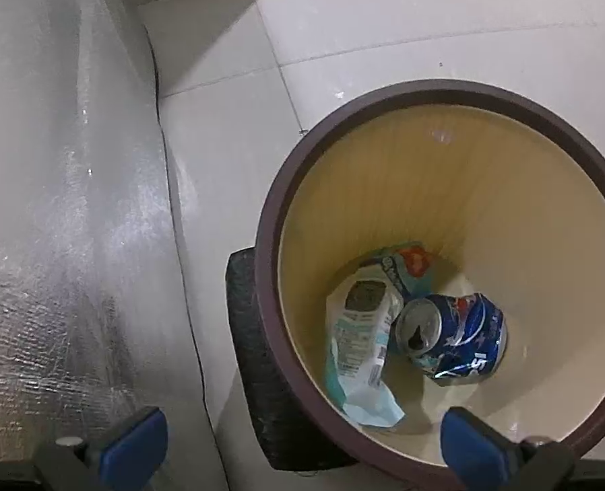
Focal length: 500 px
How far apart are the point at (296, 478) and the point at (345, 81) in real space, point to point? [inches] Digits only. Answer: 28.3
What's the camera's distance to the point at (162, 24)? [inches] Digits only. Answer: 39.6
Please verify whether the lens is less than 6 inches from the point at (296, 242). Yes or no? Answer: No
